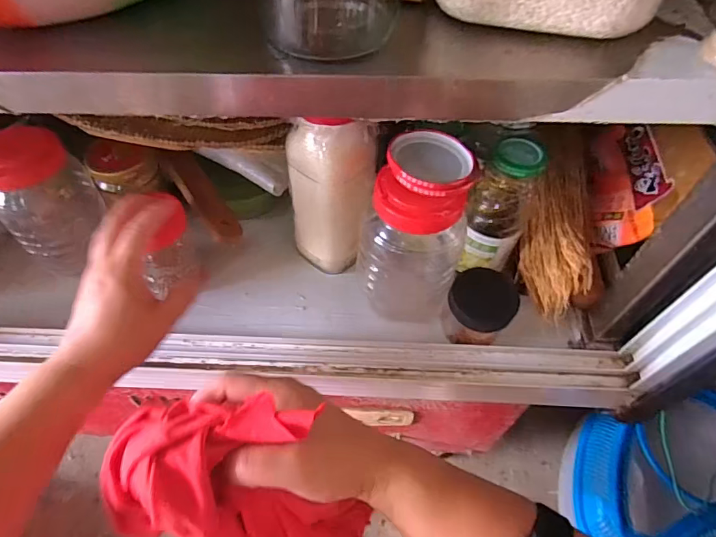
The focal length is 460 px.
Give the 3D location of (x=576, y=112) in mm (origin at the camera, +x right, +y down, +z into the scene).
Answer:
(143, -103, 324)

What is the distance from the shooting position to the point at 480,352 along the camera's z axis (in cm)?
48.1

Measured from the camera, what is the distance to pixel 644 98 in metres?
0.32

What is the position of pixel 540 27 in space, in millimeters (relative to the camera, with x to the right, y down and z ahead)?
(117, -157, 318)

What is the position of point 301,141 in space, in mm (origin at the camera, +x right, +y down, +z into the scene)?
(-53, -114, 416)

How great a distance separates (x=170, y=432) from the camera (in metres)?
0.25

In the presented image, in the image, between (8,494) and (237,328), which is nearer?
(8,494)

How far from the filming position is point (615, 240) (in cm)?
46.7

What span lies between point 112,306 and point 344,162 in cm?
22.7

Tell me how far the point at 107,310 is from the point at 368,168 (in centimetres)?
25.3

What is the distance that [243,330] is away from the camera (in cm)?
47.0

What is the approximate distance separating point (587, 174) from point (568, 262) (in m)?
0.12

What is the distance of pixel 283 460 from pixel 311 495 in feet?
0.10

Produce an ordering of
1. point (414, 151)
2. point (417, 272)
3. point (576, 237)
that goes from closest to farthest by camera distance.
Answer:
point (414, 151) < point (576, 237) < point (417, 272)

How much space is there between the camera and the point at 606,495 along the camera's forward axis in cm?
67.4

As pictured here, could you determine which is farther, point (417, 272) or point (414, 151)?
point (417, 272)

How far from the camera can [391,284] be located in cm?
50.5

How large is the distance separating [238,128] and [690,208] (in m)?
0.40

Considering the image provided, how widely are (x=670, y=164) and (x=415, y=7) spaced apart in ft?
0.85

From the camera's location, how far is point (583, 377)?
18.62 inches

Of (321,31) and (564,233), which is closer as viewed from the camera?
(321,31)

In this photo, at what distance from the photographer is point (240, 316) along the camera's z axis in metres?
0.48

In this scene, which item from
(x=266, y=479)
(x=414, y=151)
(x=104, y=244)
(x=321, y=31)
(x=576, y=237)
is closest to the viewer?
(x=266, y=479)
